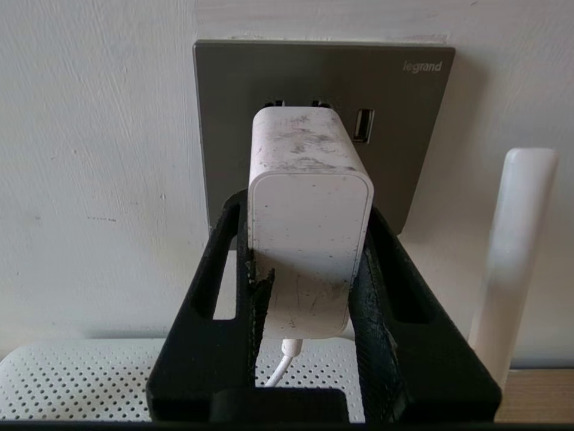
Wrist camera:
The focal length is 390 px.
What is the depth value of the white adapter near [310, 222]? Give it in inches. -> 3.8
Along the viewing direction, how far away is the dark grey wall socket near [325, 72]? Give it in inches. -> 5.2
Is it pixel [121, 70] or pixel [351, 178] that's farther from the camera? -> pixel [121, 70]
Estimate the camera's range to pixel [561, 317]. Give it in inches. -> 9.2
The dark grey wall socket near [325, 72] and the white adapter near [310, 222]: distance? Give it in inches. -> 2.4
